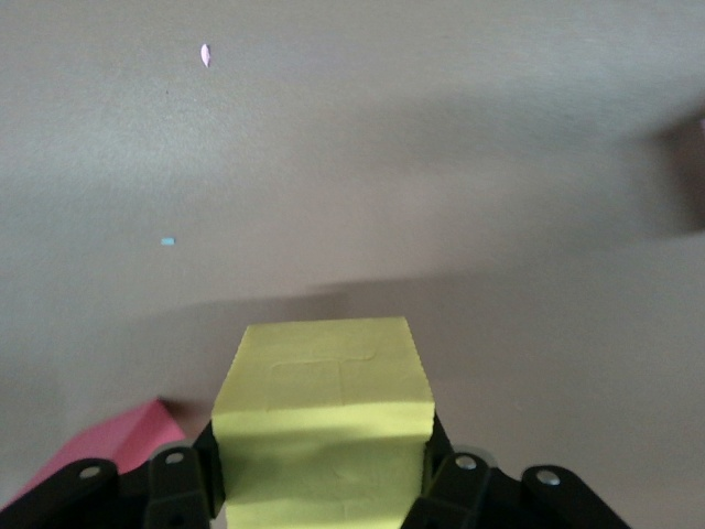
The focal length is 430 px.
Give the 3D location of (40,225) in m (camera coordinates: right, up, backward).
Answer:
(-0.160, 0.022, -0.214)

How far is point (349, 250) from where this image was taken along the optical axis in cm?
22.1

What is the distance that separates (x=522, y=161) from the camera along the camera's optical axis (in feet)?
0.69

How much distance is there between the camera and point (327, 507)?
5.60 inches

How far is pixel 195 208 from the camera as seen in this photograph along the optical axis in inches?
8.38

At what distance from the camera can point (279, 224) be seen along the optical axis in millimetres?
216

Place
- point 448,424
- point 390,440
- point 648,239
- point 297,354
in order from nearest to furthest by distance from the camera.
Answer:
point 390,440, point 297,354, point 648,239, point 448,424

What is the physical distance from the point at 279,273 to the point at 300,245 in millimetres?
19

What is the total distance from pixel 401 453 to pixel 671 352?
0.20 meters

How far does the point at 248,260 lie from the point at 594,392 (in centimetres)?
21.2

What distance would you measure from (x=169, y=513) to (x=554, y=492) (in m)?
0.09

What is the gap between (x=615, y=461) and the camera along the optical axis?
0.26m

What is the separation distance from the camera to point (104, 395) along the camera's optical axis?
0.797ft

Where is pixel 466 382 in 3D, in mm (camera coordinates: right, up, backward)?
(63, -65, -245)

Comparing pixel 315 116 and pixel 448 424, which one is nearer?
pixel 315 116

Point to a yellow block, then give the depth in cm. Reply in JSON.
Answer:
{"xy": [323, 419], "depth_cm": 13.2}

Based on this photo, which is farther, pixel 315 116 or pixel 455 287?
pixel 455 287

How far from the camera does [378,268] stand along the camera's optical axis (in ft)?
0.73
